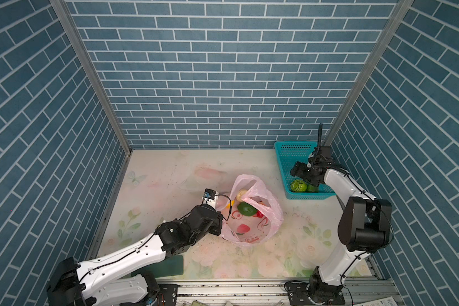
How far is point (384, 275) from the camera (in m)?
0.836
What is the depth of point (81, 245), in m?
0.854
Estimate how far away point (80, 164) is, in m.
0.843
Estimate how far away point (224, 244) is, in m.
0.875
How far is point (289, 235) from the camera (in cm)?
90.4
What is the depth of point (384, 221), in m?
0.497
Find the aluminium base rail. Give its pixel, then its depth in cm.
(369, 303), 72.1 cm
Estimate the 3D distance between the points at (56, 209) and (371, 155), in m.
1.254
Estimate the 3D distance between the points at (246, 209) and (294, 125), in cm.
56.1
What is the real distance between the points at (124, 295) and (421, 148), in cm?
101.7
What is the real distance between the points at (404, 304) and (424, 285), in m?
0.134
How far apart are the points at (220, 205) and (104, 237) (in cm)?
56.2
